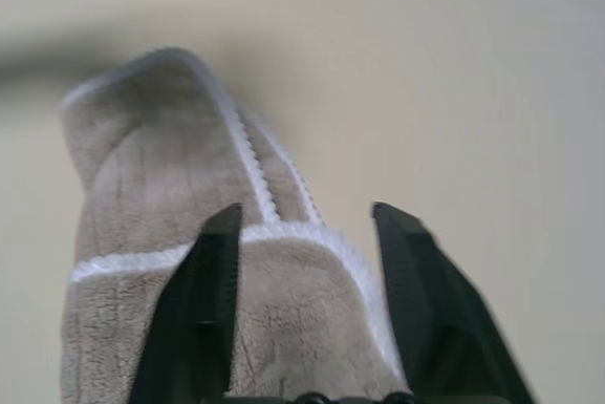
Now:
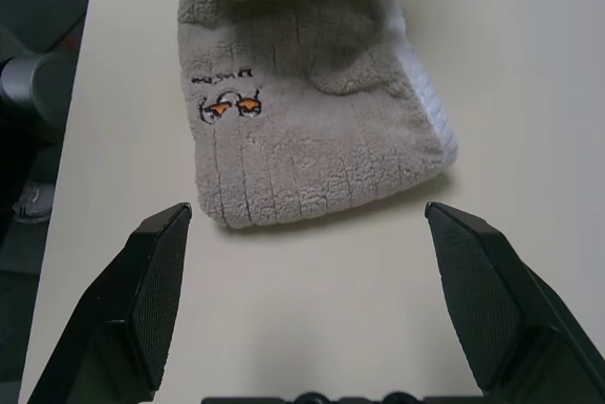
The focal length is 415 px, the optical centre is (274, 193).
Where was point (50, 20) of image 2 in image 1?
out of view
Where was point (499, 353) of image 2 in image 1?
on the gripper
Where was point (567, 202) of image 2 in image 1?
[523, 325]
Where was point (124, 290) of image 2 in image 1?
on the gripper
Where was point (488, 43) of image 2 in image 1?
[377, 168]
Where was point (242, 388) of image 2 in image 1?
out of view
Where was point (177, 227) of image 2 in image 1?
on the gripper
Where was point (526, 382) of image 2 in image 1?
on the gripper
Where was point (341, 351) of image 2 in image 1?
out of view
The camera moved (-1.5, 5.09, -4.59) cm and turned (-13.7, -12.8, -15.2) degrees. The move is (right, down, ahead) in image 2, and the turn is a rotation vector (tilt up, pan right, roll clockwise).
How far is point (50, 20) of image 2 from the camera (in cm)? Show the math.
Same point in image 1: out of view, so can't triangulate
Depth by eye ≈ 129.3 cm
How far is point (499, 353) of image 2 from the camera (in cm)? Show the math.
Same point in image 1: it moves with the camera, so can't triangulate
Depth by eye ≈ 8.4 cm
